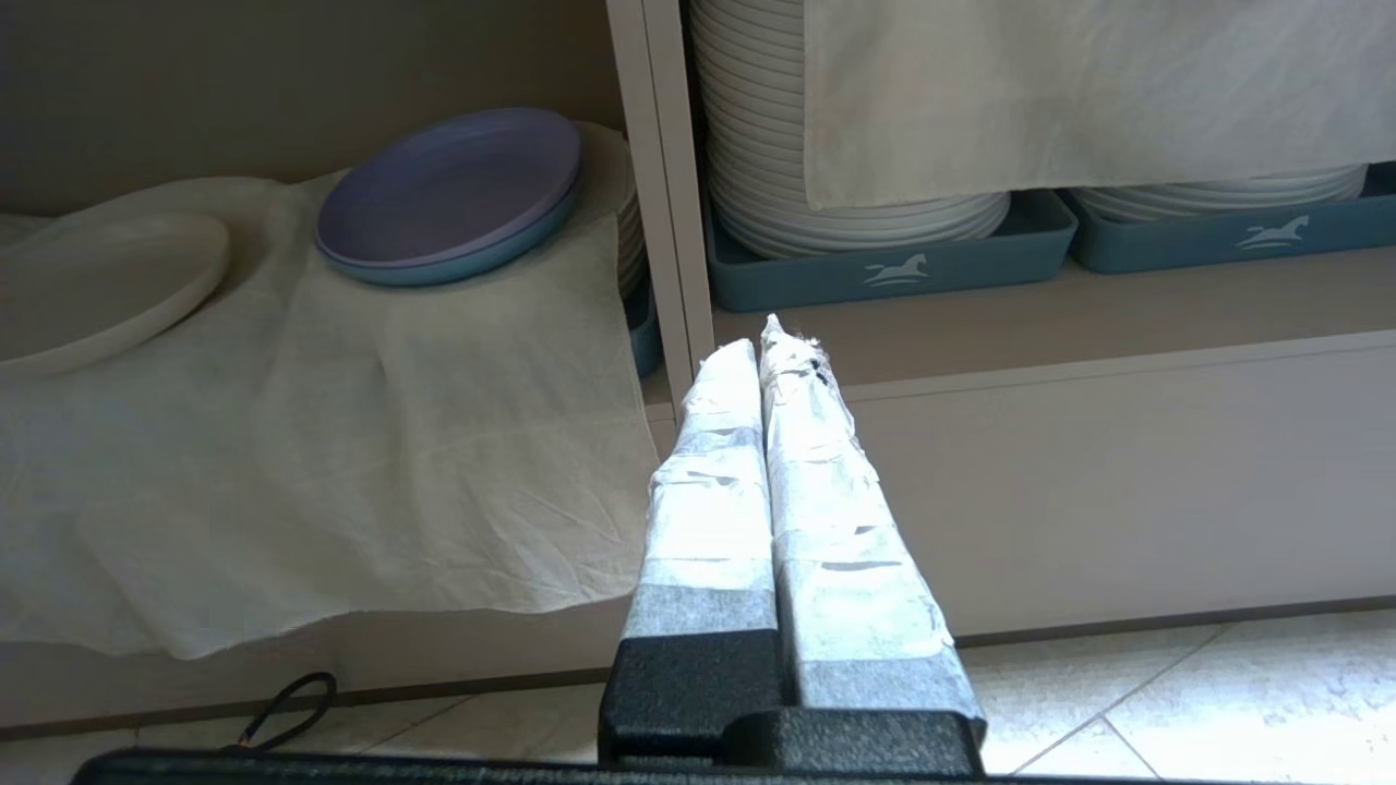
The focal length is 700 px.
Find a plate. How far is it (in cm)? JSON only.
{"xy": [472, 178], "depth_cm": 52.8}
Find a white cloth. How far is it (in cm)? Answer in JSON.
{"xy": [976, 96], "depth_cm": 42.2}
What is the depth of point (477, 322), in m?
0.442
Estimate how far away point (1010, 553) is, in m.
0.575
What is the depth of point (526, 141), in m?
0.533
